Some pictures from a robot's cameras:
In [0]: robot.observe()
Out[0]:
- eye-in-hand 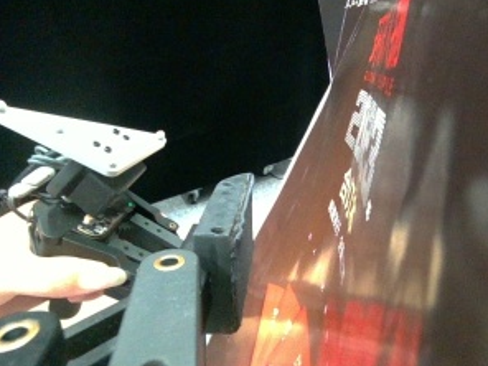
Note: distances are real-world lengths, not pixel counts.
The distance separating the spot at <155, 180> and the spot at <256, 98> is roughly 53 centimeters.
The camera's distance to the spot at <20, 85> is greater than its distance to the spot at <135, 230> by 86 centimeters.
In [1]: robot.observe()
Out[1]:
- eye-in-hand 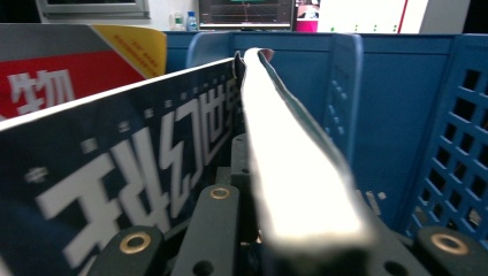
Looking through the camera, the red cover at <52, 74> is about 13 centimeters away.
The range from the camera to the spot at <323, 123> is 21 centimeters.
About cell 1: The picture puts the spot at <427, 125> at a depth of 20 centimeters.
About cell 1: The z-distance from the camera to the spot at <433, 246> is 6 centimeters.
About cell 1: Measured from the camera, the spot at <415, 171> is 21 centimeters away.
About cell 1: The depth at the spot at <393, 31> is 142 centimeters.
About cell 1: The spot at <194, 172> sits 12 centimeters from the camera.
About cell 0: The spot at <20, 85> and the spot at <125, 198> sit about 107 centimeters from each other.
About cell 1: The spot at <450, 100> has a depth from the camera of 18 centimeters.
